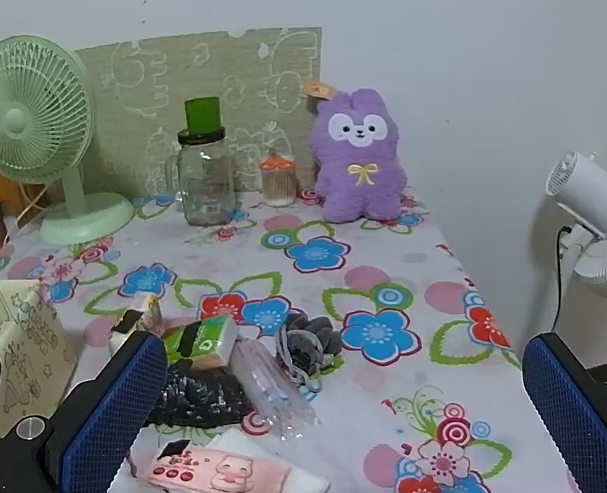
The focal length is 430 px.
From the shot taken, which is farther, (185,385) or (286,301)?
(286,301)

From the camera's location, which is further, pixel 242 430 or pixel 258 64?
pixel 258 64

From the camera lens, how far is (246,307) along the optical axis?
46.1 centimetres

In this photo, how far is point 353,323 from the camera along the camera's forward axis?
0.43 m

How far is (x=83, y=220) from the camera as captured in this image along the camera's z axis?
633mm

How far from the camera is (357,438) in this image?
305mm

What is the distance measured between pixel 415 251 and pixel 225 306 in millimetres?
254

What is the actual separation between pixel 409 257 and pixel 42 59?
54.6 centimetres

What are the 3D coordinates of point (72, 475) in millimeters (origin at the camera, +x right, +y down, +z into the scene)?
(-44, 43, 65)

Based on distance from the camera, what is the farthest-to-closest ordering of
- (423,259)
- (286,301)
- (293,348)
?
(423,259) > (286,301) > (293,348)

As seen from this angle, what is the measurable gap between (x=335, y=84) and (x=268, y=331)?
17.60 inches

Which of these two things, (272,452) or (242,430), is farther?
(242,430)

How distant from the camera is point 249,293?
48.6cm

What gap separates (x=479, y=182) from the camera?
2.520 feet

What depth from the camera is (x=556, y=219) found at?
0.81 meters

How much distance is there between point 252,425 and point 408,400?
0.418 feet

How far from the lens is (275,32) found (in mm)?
640

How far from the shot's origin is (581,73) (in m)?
0.66

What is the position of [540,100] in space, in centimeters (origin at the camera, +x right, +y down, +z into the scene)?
(44.6, -27.1, 69.1)

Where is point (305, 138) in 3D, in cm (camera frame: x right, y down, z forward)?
(0.2, -18.5, 72.7)

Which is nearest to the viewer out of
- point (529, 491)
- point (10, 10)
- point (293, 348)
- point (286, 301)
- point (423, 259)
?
point (529, 491)

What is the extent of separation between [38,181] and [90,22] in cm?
29.9

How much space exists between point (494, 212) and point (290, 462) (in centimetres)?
68.7
